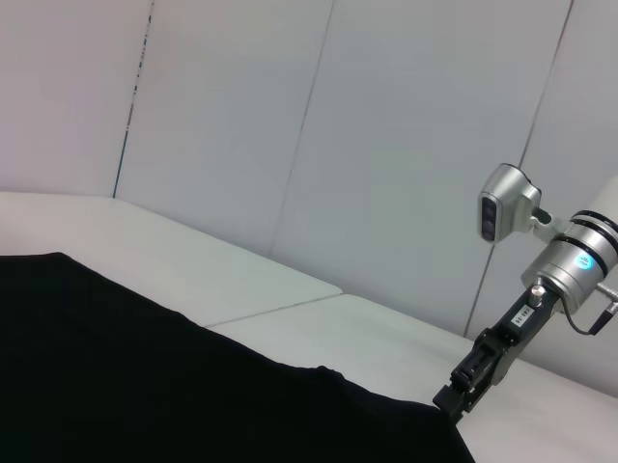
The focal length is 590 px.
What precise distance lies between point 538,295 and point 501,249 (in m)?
0.345

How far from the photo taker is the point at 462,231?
2.995 ft

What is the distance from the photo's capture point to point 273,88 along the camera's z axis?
3.406 feet

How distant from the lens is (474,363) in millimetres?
555

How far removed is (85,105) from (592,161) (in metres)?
0.857

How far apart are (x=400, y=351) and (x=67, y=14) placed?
789 mm

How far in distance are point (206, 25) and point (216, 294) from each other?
561 millimetres

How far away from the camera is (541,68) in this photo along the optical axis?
33.50 inches

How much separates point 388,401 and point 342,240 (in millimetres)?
463

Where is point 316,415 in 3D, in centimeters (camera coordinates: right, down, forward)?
(1.2, 15.4, 50.3)

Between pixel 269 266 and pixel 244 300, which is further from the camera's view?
pixel 269 266

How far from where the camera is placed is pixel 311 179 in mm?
1019

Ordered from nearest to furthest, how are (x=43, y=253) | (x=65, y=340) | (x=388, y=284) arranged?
(x=65, y=340)
(x=43, y=253)
(x=388, y=284)

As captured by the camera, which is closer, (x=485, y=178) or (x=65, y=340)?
(x=65, y=340)

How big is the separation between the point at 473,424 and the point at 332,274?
45.2cm

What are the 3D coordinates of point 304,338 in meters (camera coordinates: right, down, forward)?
(0.003, 0.125, 0.714)

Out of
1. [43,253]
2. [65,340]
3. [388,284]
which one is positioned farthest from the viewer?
[388,284]

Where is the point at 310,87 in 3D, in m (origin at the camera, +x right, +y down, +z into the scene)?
(0.013, -0.254, 1.008)

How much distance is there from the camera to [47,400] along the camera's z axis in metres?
0.432

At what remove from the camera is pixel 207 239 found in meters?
1.078

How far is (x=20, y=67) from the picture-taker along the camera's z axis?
982mm

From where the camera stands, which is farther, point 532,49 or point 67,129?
point 67,129

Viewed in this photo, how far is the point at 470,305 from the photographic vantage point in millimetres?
915
